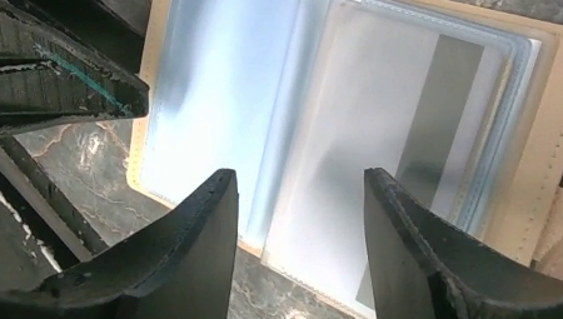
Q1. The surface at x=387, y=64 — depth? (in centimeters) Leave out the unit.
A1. 15.6

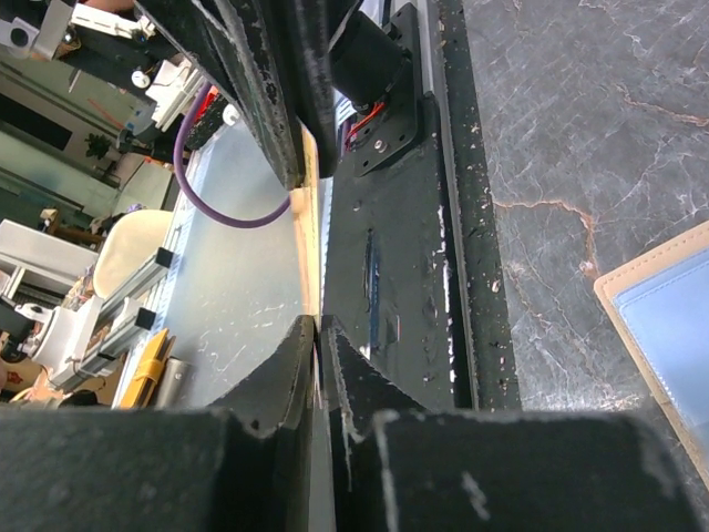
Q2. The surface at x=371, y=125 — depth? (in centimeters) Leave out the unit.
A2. 42.3

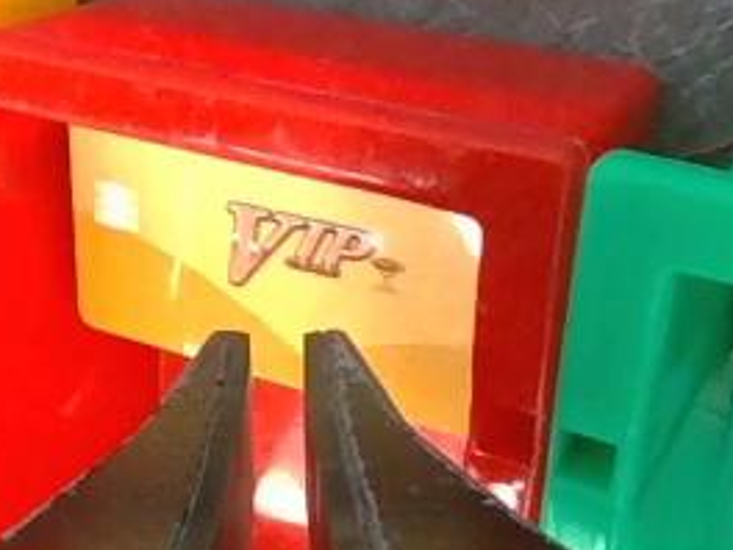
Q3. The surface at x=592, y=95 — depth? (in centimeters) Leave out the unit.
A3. 18.0

